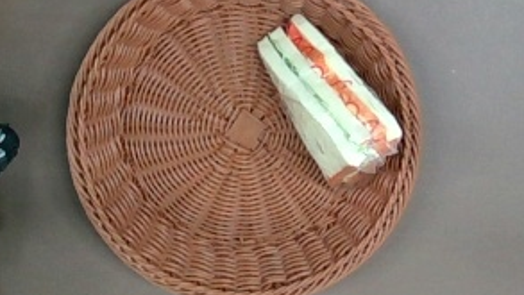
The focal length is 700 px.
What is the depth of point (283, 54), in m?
0.563
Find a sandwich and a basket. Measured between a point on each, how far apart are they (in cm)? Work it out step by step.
Sandwich: at (329, 99), depth ≈ 52.5 cm
Basket: at (174, 136), depth ≈ 60.6 cm
Offset in the image plane ≈ 13.3 cm
Depth offset = 60.6 - 52.5 = 8.1 cm
Straight-line distance = √(offset in the image plane² + depth offset²) = √(13.3² + 8.1²) = 15.6 cm
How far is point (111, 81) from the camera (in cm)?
58.4
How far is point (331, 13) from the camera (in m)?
0.570
